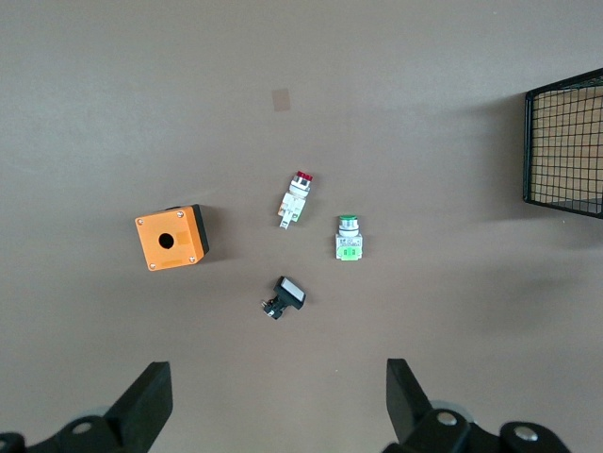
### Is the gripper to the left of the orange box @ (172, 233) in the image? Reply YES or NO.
NO

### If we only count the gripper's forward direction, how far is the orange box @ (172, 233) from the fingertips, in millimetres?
The orange box @ (172, 233) is 339 mm ahead.

